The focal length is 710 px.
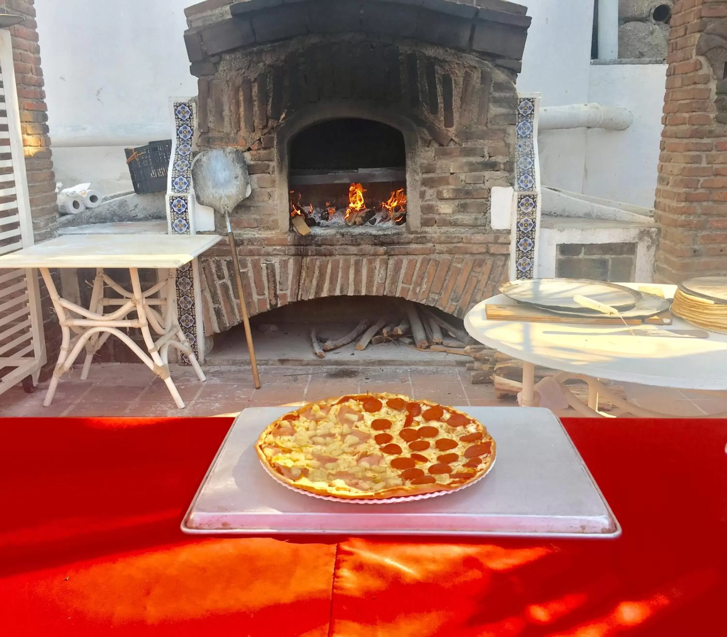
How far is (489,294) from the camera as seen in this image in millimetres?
4434

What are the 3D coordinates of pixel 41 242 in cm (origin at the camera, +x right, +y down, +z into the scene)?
(-187, -44, 411)

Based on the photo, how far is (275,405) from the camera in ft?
12.1

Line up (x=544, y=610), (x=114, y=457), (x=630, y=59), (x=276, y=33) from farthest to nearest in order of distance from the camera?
(x=630, y=59)
(x=276, y=33)
(x=114, y=457)
(x=544, y=610)

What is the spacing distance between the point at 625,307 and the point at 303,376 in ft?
8.13

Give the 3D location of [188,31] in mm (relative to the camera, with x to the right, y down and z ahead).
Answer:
(-1022, -1673, 4117)

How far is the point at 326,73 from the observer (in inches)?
163

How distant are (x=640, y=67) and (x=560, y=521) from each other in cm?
602

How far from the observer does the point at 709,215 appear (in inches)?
163

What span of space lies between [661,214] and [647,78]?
2.37 meters

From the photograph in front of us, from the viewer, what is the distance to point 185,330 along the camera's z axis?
177 inches

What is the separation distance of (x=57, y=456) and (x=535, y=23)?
5.75 metres

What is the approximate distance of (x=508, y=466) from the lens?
4.45 feet

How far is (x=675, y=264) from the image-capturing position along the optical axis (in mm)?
4203

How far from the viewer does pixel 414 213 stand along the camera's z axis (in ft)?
14.4

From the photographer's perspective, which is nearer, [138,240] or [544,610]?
[544,610]

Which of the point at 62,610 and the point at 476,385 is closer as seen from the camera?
the point at 62,610

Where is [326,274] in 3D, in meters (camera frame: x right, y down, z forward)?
(-0.24, -0.28, 4.46)

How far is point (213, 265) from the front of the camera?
14.6ft

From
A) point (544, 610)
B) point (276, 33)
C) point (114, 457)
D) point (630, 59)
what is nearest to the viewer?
point (544, 610)

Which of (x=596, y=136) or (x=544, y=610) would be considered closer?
(x=544, y=610)

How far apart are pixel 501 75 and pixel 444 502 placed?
3466 mm

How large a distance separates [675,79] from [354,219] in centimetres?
213
